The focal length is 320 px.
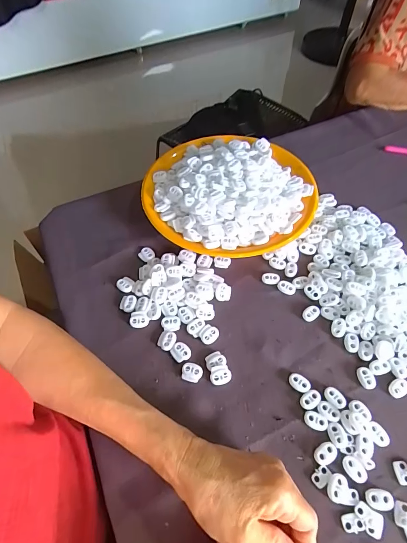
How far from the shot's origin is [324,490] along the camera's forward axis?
282 mm

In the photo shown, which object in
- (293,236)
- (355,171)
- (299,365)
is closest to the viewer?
(299,365)

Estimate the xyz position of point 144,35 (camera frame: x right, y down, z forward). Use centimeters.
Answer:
(-39.9, -160.5, 215.5)

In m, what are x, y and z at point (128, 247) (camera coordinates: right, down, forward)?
(-0.104, -0.034, 0.438)

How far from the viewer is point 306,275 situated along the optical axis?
1.330 ft

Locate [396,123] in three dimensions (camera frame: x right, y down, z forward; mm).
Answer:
(368, -281, 602)

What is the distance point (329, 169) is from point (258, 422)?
42.5 centimetres

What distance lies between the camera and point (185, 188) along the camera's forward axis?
0.427 metres

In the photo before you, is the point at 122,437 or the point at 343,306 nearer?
the point at 122,437

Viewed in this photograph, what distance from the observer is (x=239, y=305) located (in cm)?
39.1

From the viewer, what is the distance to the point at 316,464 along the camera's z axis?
11.52 inches

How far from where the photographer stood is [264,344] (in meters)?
0.356

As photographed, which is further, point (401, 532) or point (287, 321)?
point (287, 321)

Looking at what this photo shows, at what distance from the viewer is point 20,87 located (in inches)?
81.61

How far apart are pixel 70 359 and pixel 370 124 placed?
0.632 metres

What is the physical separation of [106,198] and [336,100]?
724 mm

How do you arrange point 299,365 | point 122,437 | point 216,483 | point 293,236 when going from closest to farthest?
1. point 216,483
2. point 122,437
3. point 299,365
4. point 293,236

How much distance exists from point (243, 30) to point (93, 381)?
2721mm

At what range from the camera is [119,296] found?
39.6 cm

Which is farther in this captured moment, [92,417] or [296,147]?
[296,147]

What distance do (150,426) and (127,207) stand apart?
324mm

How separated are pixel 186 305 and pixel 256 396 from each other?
127 mm

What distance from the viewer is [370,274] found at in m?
0.393
